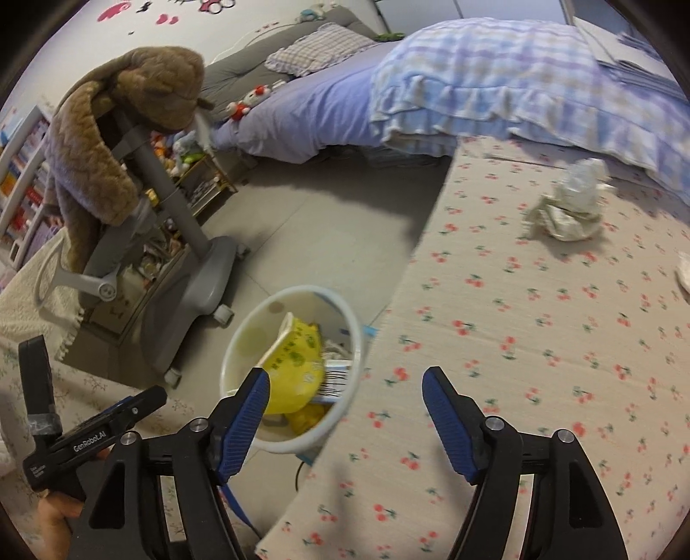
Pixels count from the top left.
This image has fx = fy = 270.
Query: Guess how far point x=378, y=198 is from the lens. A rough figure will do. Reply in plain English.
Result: From where the picture was taken, point x=378, y=198 is about 821 millimetres away.
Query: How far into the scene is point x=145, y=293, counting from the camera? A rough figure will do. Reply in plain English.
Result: Judging by eye, point x=145, y=293 is 1267 millimetres from the camera.
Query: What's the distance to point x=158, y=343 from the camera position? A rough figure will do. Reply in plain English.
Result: The camera is separated from point x=158, y=343 by 778 millimetres.
